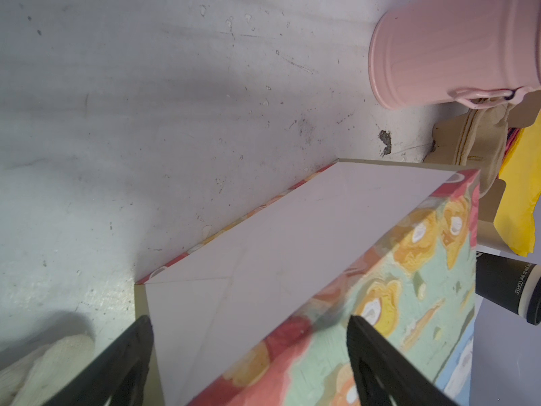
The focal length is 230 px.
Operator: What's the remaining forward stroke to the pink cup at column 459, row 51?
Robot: 13.5 centimetres
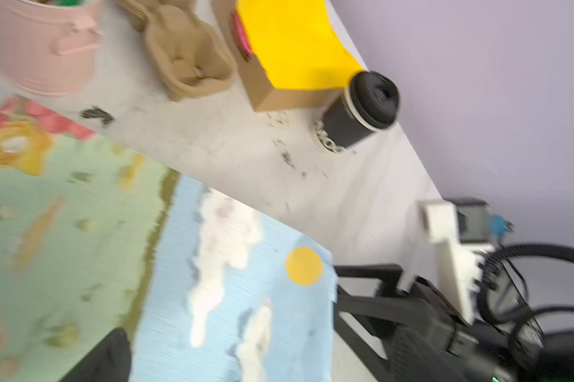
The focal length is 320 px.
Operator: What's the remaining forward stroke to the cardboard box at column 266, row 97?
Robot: 39.0 centimetres
